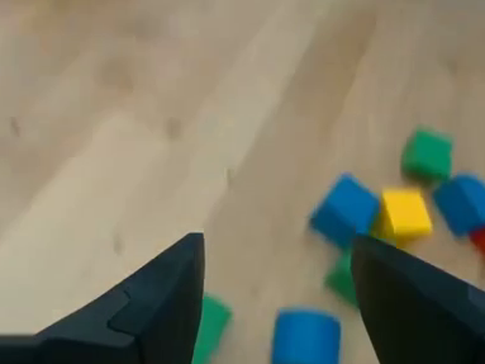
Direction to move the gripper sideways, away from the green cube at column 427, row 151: left.
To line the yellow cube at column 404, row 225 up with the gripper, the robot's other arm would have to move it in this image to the left.
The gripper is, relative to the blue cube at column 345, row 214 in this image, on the left.
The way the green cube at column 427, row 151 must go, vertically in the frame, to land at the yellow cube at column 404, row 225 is down.
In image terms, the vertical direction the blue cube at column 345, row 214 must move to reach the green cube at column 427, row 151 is up.
